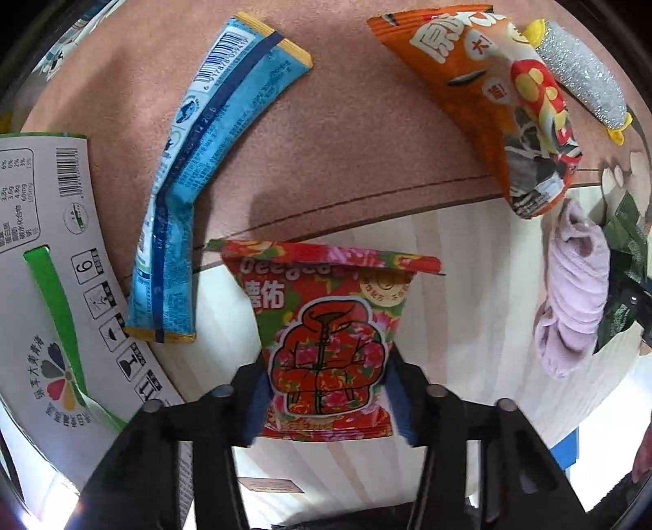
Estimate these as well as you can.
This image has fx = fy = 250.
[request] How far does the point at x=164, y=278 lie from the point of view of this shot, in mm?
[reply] Approximately 100mm.
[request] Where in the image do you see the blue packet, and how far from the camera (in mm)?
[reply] x=203, y=162, 83mm
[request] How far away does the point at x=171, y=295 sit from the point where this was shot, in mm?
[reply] Approximately 106mm.
